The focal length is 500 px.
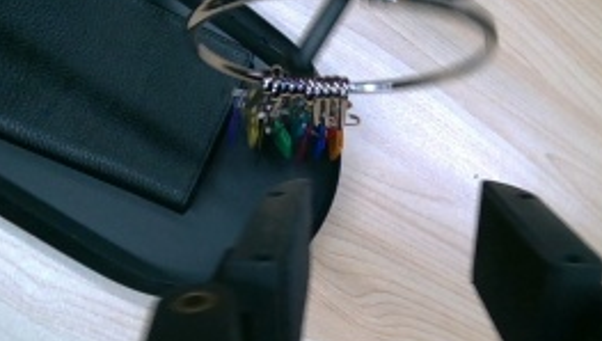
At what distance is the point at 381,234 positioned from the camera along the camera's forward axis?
0.30m

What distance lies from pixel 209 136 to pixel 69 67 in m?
0.08

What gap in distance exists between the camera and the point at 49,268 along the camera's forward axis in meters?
0.28

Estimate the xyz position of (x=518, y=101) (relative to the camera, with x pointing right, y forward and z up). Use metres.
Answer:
(0.140, 0.311, 0.044)

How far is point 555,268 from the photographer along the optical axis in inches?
2.72

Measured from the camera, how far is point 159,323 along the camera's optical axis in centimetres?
6.7

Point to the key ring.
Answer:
[349,26]

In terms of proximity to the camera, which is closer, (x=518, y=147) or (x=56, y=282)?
(x=56, y=282)

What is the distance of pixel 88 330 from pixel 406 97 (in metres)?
0.23

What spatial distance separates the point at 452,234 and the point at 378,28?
5.29 inches

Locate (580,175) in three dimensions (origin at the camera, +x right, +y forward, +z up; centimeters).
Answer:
(18.5, 31.2, -0.3)

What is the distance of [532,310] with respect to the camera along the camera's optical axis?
0.07m

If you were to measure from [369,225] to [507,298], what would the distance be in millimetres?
212

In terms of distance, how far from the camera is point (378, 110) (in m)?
0.30

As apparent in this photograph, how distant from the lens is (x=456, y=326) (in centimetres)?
29.8

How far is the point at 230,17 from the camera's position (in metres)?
0.29

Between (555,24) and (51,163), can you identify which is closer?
(51,163)

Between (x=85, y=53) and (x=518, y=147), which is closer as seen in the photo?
(x=85, y=53)
